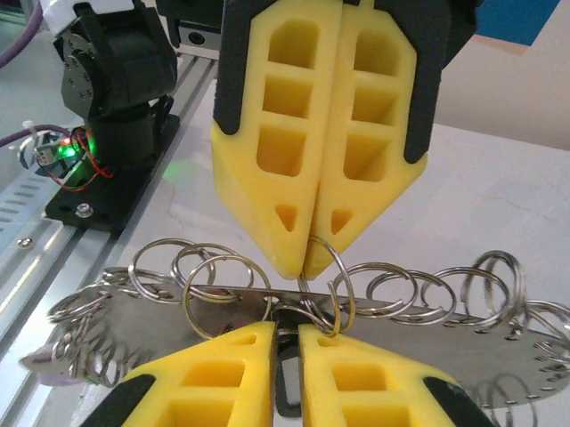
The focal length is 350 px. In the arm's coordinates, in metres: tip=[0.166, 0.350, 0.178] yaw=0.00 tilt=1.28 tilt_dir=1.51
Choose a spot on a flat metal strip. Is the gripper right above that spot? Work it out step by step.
Flat metal strip: pixel (508, 348)
Where the gripper would land: (288, 338)
Offset right in the image ≈ 0.076 m
Offset up in the image ≈ 0.008 m, ignoring height (the point only appears below the landing spot because of the viewpoint)
Image right, in the arm's axes = (cos(yaw), sin(yaw)) = (cos(0.00), sin(0.00)) = (1.000, 0.000)
Image up, in the arm's axes = (-sin(yaw), cos(yaw)) = (0.000, 1.000)
Move = offset right × image right + offset up × image up = 0.076 × (1.000, 0.000) + 0.008 × (0.000, 1.000) = (0.076, 0.008) m
New position = tip + move = (0.166, 0.350) + (0.076, 0.008) = (0.242, 0.358) m
Length of the move = √(0.076² + 0.008²) = 0.076 m
Lined up (within 0.02 m)? 0.076 ≥ 0.02, so no
